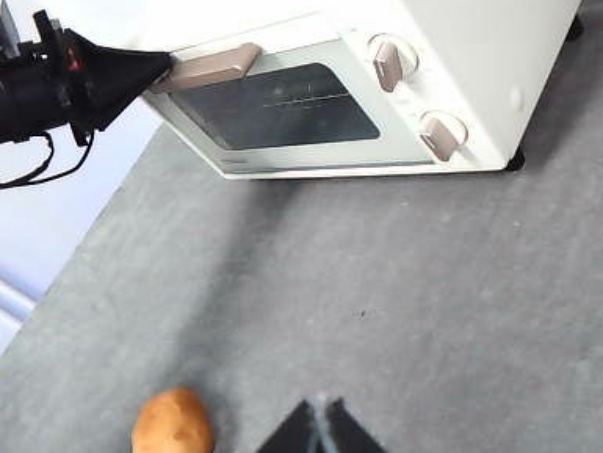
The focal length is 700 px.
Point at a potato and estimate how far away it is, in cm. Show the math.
Position in the image: (173, 431)
Edge pixels: (132, 440), (212, 440)
Apparent span = 212 - 132 = 80 px
Actual span: about 6.4 cm
Distance from the camera = focal length * actual span / apparent span = 700 * 6.4 / 80 = 56.0 cm
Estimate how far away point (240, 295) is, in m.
0.699
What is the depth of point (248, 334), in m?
0.658
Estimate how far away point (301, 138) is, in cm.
63.1
